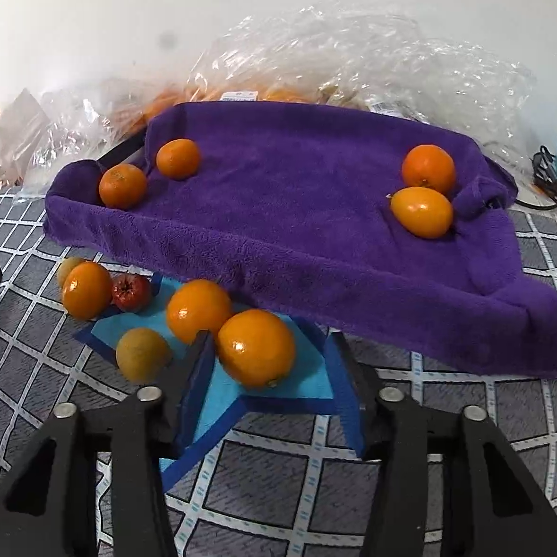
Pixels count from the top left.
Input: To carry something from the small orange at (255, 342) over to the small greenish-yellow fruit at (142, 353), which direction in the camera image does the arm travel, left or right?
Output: left
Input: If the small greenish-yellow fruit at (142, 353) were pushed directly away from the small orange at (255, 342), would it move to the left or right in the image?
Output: left
